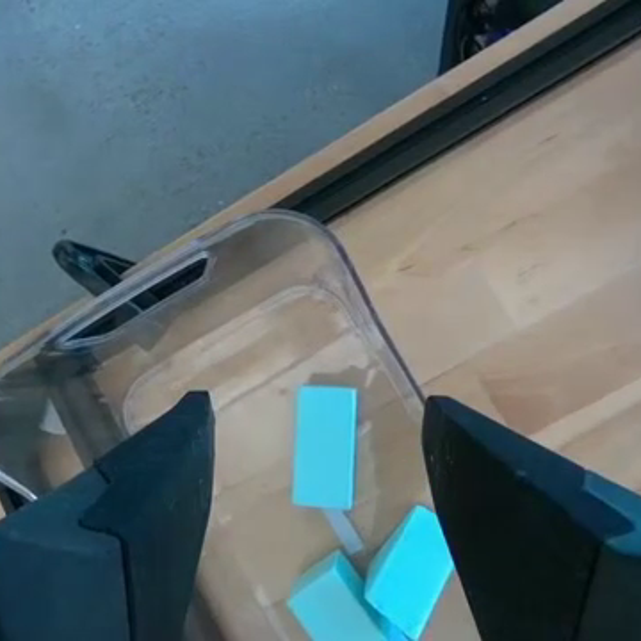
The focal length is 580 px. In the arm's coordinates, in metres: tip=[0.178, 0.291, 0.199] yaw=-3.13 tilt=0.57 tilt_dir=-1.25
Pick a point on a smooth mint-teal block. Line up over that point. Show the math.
Smooth mint-teal block: at (326, 403)
Going straight down, the gripper lands at: (362, 434)
Error right in the image ~ -0.018 m
Error up in the image ~ 0.016 m
Image right, in the arm's axes = (cos(yaw), sin(yaw)) = (cos(-3.13), sin(-3.13)) = (-1.000, -0.012)
Image up, in the arm's axes = (-sin(yaw), cos(yaw)) = (0.012, -1.000)
Move = error right * image right + error up * image up = -0.018 * (-1.000, -0.012) + 0.016 * (0.012, -1.000) = (0.018, -0.016) m
New position = tip + move = (0.178, 0.291) + (0.018, -0.016) = (0.196, 0.275) m
Length of the move = sqrt(0.018**2 + (-0.016)**2) = 0.024 m
Lined up before moving (within 0.02 m)? 0.024 >= 0.02, so no
